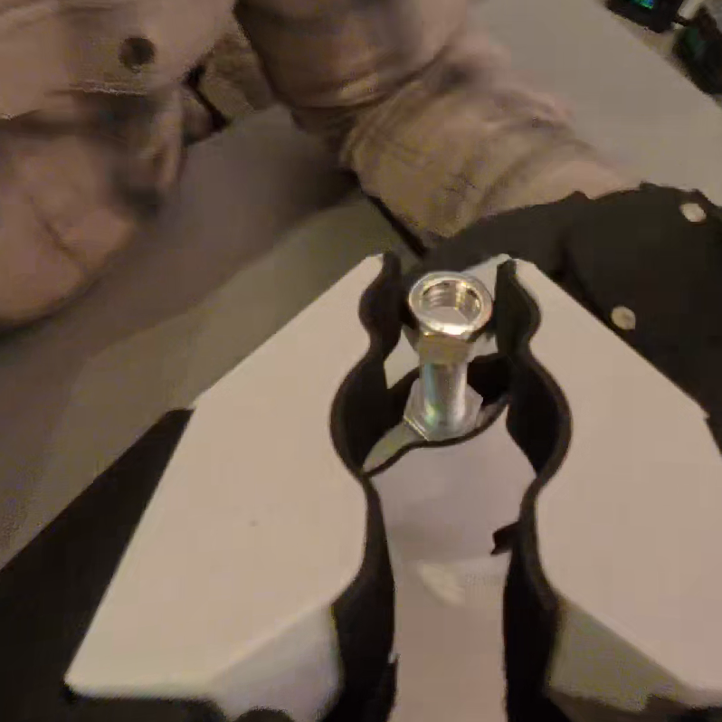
(1) Can you tell how much farther the camera is from the surface at (127, 251) than from the surface at (628, 534)?
(A) 36.1 cm
(B) 23.6 cm
Solution: (A) 36.1 cm
(2) Tell me which of the surface at (571, 646) and the surface at (252, 214) sits nearer to the lens.
(A) the surface at (571, 646)
(B) the surface at (252, 214)
Solution: (A) the surface at (571, 646)
(3) what is distance between the surface at (628, 534) and the surface at (669, 199)
(A) 23.4 cm
(B) 38.2 cm
(C) 14.3 cm
(D) 62.3 cm
Solution: (C) 14.3 cm
(4) Could you tell me how far apart the surface at (242, 270) and the surface at (554, 512) really are?
(A) 22.0 cm
(B) 38.5 cm
(C) 12.5 cm
Solution: (B) 38.5 cm
(5) How far is it from the surface at (252, 214) over to the surface at (571, 646)?
(A) 87.3 cm
(B) 42.4 cm
(C) 60.8 cm
Solution: (B) 42.4 cm
(6) Find the depth of the surface at (554, 512).
(A) 13.9 cm
(B) 7.9 cm
(C) 4.5 cm
Solution: (B) 7.9 cm
